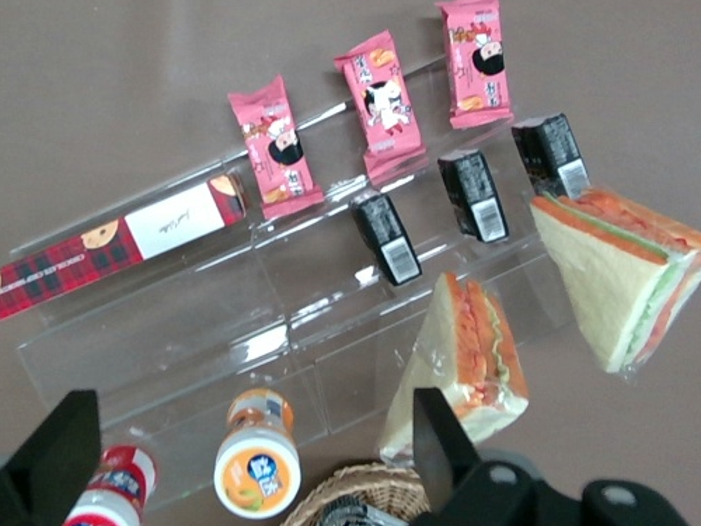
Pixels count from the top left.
The small dark packet seen at column 471, row 187: how wide in cm? A rough figure will do. Answer: 4
How long is the small dark packet seen at column 471, row 187 physically in cm? A rough figure will do. Answer: 8
Check which of the small dark packet seen at column 471, row 187 and the sandwich seen at column 630, row 263 is farther from the camera. Answer: small dark packet
